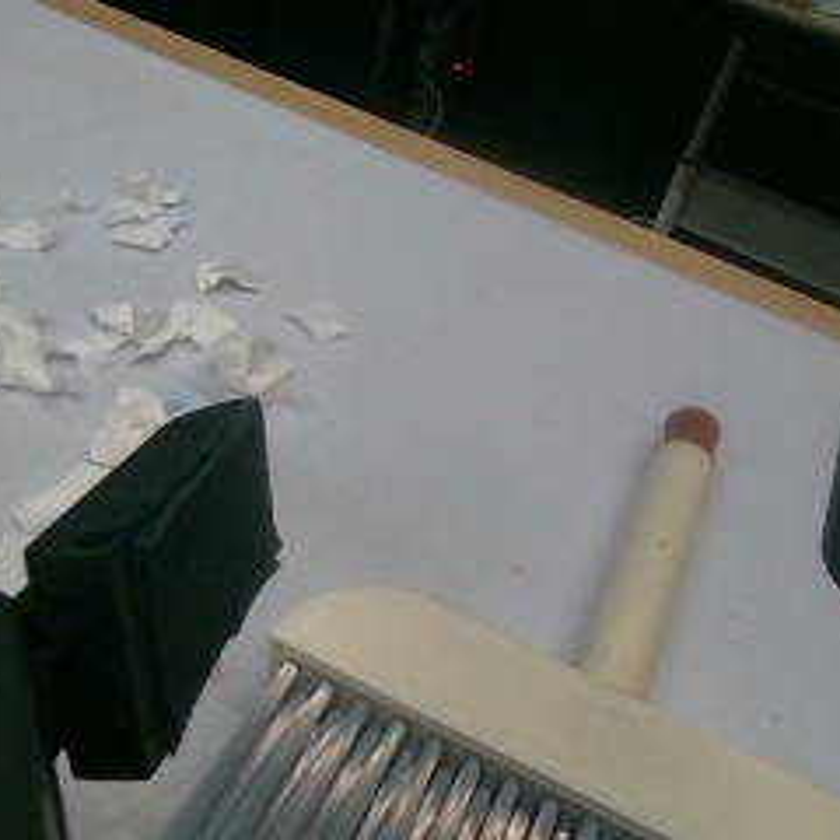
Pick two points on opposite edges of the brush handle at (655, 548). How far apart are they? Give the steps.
Actual size: about 2.0 cm
Edge pixels: (623, 538), (683, 558)
Apparent size = sqrt((683 - 623)^2 + (558 - 538)^2) = 63 px
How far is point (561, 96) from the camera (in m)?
1.78
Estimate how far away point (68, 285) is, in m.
0.30
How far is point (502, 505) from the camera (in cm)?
26.3
